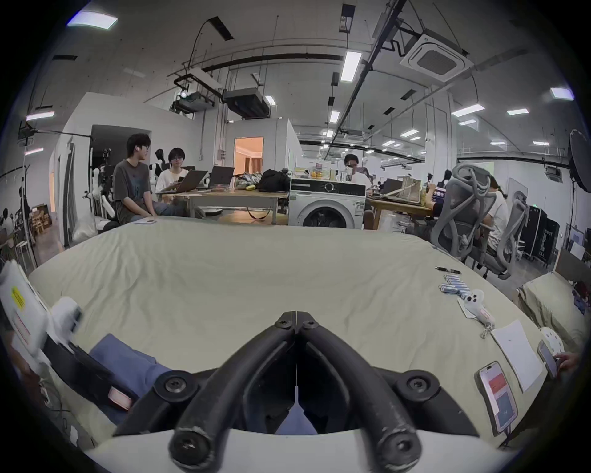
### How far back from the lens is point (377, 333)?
~279 mm

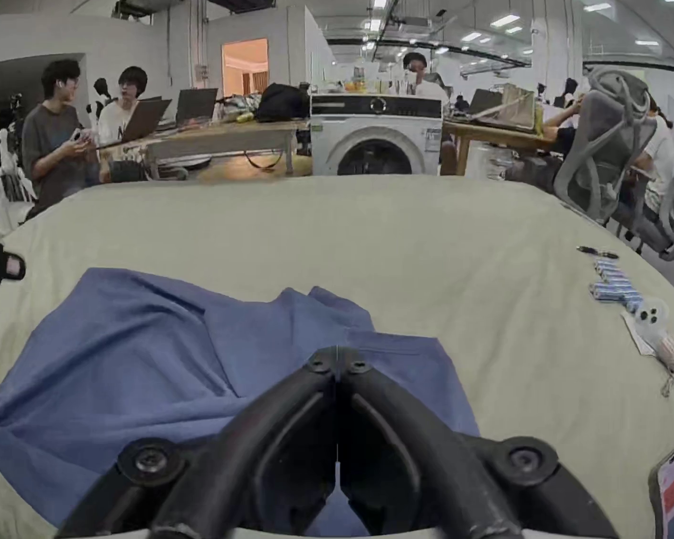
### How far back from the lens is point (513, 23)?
~3762 mm

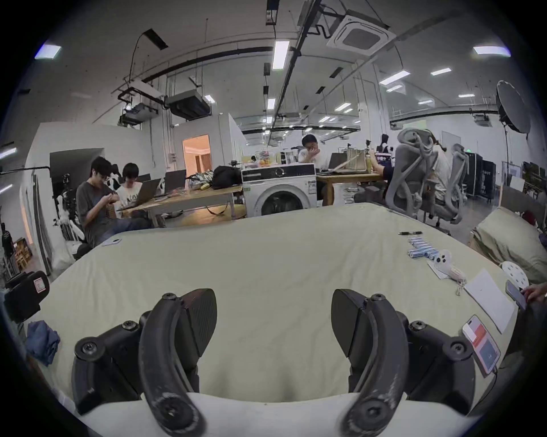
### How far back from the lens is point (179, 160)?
~5319 mm

